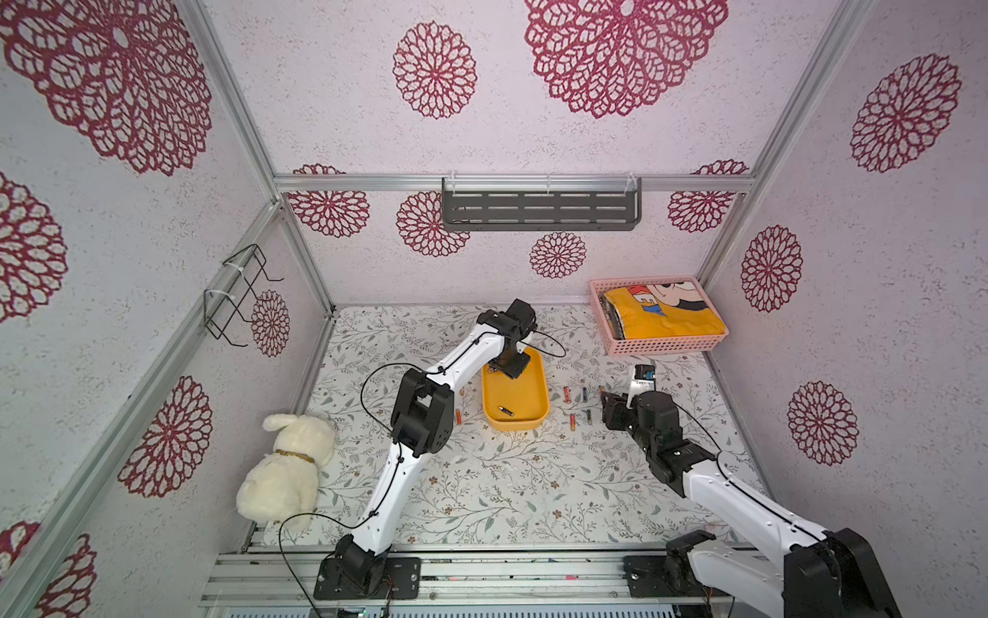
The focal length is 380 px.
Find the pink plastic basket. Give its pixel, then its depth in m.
(636, 314), 1.091 m
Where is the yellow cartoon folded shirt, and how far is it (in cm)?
(660, 310), 113.2 cm
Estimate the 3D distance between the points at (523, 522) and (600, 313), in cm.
60.7
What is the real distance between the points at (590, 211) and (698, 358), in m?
0.536
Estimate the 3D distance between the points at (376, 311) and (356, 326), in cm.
8.1
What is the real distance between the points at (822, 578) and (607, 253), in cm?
90.7
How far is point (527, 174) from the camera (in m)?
0.950
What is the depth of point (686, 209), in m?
1.045
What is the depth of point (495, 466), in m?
0.906
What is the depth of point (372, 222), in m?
1.054
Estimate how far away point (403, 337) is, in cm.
116.8
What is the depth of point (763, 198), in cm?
96.0
